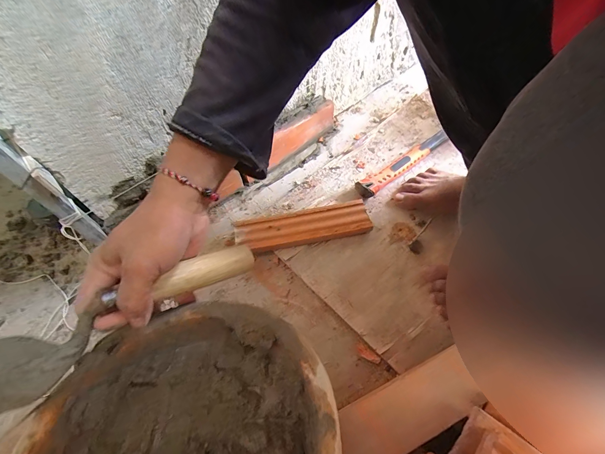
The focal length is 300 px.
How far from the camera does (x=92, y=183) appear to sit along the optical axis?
1.335 feet

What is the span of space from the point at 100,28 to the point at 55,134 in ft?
0.420

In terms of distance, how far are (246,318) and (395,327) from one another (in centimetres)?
23.8

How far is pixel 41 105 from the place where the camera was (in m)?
0.316

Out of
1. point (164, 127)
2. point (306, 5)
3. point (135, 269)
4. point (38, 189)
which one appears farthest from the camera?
point (164, 127)

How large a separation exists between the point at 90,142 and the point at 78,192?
7.5 centimetres

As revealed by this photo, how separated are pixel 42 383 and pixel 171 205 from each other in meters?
0.148

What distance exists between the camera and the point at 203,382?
0.295m

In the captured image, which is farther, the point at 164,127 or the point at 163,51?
the point at 164,127

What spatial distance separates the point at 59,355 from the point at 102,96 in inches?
11.17

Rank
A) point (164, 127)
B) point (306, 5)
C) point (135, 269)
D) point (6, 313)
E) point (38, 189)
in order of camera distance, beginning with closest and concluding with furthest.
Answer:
1. point (135, 269)
2. point (306, 5)
3. point (38, 189)
4. point (164, 127)
5. point (6, 313)

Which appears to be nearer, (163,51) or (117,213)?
(163,51)

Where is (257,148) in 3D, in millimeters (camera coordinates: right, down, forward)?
(-43, -73, 282)

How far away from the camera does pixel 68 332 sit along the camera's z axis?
0.452 metres

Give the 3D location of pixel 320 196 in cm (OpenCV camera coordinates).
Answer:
(3.3, -5.7, 55.5)

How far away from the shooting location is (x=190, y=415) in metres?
0.285

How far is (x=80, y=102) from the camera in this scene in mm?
340

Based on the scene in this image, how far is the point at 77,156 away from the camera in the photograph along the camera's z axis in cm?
37.2

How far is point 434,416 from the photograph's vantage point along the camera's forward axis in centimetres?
31.9

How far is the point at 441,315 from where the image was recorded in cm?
43.0

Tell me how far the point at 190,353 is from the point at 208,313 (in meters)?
0.056

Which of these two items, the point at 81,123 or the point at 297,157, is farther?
the point at 297,157

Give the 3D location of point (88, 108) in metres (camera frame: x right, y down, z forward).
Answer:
(-0.249, -0.138, 0.349)
